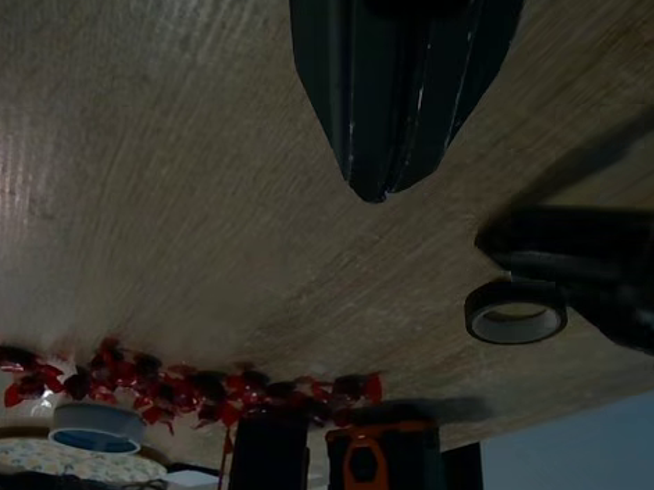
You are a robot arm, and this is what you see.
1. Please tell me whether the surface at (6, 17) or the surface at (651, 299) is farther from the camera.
the surface at (651, 299)
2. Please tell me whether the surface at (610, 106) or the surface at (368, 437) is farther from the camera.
the surface at (368, 437)
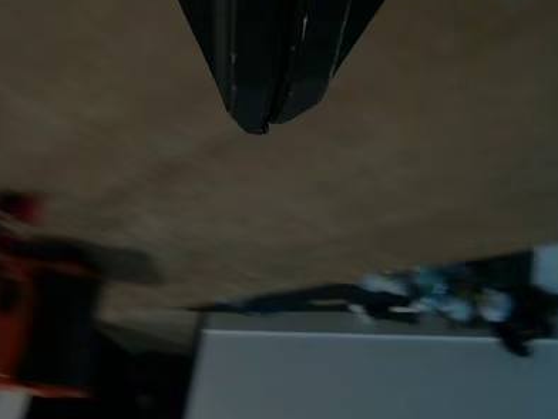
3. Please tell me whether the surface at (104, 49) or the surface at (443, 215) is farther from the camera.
the surface at (443, 215)
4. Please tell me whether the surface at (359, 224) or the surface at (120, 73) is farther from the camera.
the surface at (359, 224)
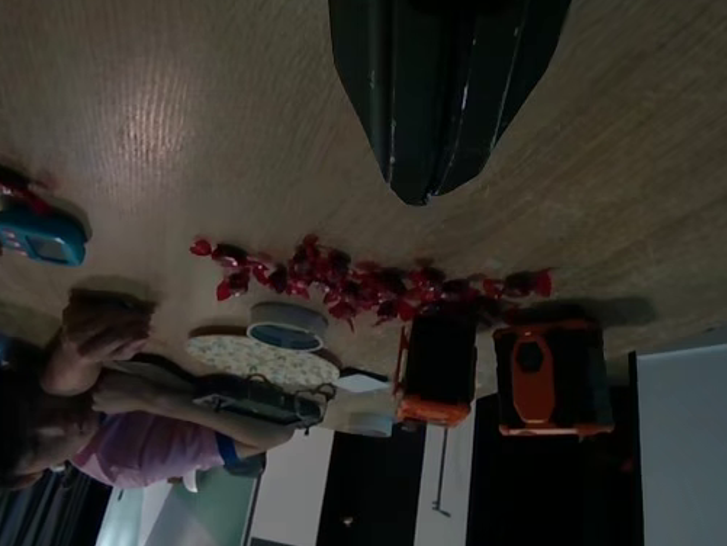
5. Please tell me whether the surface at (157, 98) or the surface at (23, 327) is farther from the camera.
the surface at (23, 327)
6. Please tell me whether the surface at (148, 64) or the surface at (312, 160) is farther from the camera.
the surface at (312, 160)
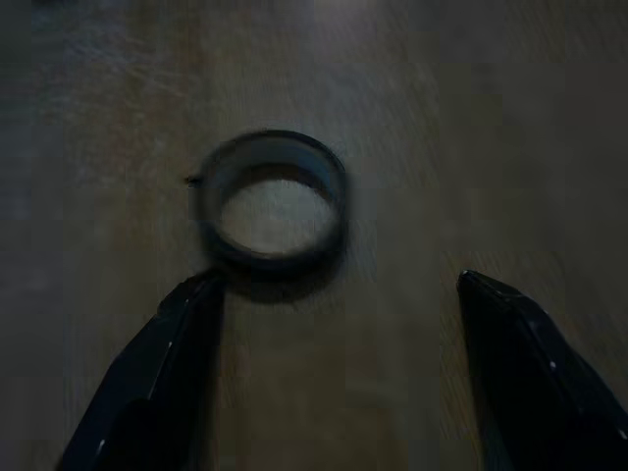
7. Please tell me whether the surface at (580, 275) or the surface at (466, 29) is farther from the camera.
the surface at (466, 29)
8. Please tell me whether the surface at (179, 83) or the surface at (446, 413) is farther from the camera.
the surface at (179, 83)
